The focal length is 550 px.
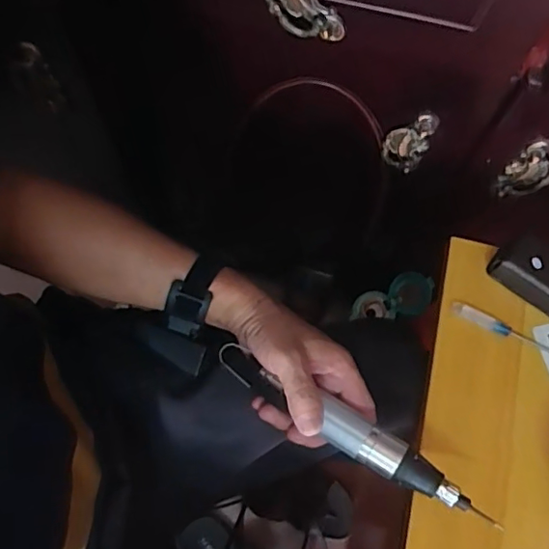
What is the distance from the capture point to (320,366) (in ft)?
1.432

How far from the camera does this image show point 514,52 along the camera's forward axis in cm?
40.7

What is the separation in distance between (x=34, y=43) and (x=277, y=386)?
35.2cm

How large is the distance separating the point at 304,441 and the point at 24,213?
0.286 metres

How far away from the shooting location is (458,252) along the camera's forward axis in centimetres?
53.0

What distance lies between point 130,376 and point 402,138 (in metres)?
0.337

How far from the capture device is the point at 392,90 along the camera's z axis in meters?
0.477

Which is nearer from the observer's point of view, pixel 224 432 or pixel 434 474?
pixel 434 474

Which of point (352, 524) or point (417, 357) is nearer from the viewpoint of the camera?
point (417, 357)

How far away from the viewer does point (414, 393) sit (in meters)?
0.507

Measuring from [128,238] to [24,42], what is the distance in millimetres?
189

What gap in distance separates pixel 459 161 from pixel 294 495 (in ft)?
1.964

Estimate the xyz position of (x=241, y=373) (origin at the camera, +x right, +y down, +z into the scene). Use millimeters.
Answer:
(-29, 85, 462)

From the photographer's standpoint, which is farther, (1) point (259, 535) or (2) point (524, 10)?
(1) point (259, 535)

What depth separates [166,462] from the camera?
49.2 cm

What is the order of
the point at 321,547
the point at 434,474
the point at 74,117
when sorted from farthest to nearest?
the point at 321,547 > the point at 74,117 > the point at 434,474

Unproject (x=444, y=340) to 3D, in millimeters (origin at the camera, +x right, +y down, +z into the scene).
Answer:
(149, 59, 495)

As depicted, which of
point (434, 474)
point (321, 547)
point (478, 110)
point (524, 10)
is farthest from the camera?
point (321, 547)

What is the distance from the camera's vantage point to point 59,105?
51.9cm

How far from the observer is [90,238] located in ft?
1.423

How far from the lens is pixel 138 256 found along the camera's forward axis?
0.446 metres

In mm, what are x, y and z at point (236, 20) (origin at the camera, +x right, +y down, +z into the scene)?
(-31, -201, 436)
